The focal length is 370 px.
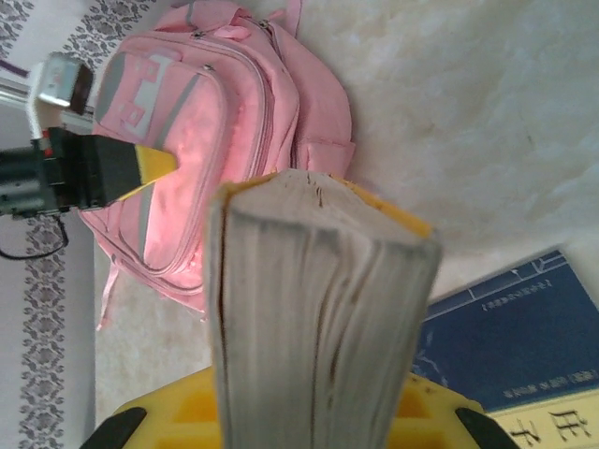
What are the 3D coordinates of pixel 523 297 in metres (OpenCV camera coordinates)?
(0.162, 0.050, 0.264)

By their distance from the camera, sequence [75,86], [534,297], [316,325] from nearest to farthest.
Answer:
[316,325]
[534,297]
[75,86]

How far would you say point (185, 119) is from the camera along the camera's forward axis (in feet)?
1.157

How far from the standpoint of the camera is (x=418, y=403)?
0.219 ft

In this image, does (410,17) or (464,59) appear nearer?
(464,59)

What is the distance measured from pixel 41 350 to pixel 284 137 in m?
0.700

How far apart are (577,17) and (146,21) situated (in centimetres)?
64.7

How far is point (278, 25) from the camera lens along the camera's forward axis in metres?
0.466

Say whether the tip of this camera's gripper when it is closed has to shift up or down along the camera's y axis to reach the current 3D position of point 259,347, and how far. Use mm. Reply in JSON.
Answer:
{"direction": "up", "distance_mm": 18}

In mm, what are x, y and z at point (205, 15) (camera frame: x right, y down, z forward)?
(-120, -271, 463)

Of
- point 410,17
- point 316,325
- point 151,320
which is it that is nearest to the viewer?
point 316,325

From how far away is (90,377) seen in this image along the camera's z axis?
76.9 centimetres

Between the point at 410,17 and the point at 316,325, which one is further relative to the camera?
the point at 410,17

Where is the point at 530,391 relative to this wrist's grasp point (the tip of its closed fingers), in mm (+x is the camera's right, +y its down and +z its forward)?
(155, 75, 153)

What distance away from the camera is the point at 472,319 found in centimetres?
28.5

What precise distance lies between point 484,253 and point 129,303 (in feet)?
1.941

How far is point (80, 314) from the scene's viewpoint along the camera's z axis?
2.571 ft

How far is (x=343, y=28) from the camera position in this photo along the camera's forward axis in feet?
1.320

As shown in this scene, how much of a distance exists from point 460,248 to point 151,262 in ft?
1.014

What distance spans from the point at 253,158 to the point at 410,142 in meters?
0.147

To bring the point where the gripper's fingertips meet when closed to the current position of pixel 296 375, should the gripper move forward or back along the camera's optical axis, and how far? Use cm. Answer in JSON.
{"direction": "back", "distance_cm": 3.8}

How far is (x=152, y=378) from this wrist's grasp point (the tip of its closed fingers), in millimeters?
587

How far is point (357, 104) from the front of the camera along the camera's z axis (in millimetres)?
382

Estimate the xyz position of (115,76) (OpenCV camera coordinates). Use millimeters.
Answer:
(-242, -200, 479)

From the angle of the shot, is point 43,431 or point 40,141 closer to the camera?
point 40,141

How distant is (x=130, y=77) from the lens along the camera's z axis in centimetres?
45.0

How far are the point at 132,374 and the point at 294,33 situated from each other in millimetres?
595
